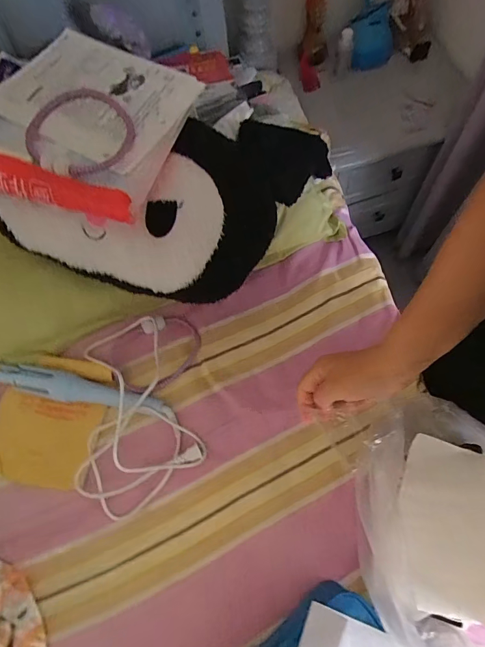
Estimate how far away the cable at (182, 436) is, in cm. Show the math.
Edge pixels: (135, 321), (142, 509)
Actual size: about 32.3 cm
Apparent size = sqrt((142 - 135)^2 + (509 - 321)^2) = 188 px
Focal length: about 380 px
Depth = focal length * actual size / apparent size = 380 * 32.3 / 188 = 65.3 cm
